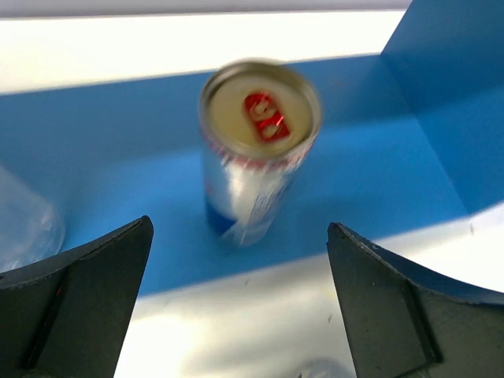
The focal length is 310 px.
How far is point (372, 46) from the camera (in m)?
0.36
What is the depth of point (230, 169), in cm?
13.0
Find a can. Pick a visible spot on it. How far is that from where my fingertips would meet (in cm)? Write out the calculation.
Where the fingertips would meet: pixel (238, 227), depth ~ 14.9 cm
Can: pixel (261, 114), depth ~ 12.6 cm
Ahead = object depth - fingertip depth = 12.6 - 14.9 = -2.3 cm
Right of the fingertips ~ 1.0 cm
Down from the fingertips ~ -4.9 cm
Straight-line distance = sqrt(ahead**2 + right**2 + down**2) = sqrt((-2.3)**2 + 1.0**2 + (-4.9)**2) = 5.5 cm
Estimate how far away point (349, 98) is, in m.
0.32
